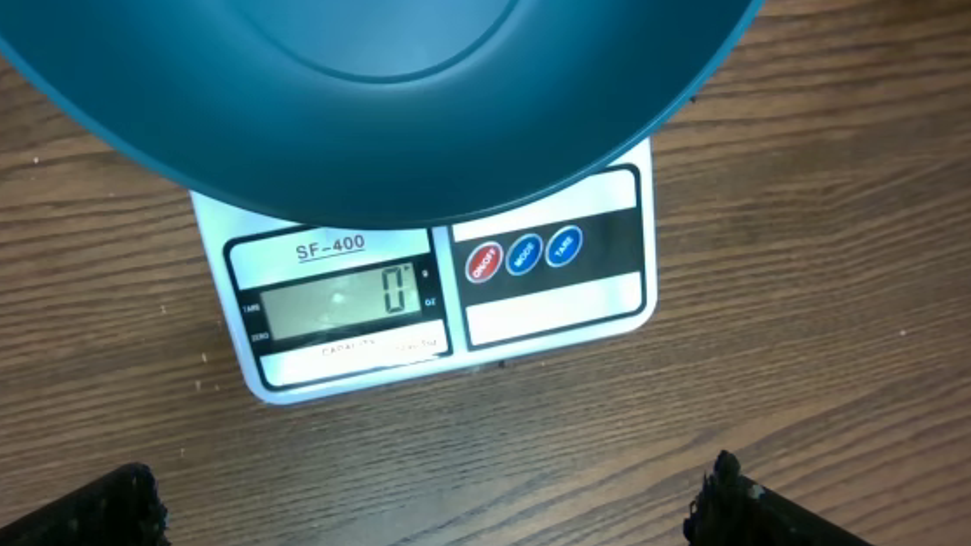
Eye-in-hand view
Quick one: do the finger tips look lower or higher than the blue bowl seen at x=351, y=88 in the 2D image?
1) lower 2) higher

1

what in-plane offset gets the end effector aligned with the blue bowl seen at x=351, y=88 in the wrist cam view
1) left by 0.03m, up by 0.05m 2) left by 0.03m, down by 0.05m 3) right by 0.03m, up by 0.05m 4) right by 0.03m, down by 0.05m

1

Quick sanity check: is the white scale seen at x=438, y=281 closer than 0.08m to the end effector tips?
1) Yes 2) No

2

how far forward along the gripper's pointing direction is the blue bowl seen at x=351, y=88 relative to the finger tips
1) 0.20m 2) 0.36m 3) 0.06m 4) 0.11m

4

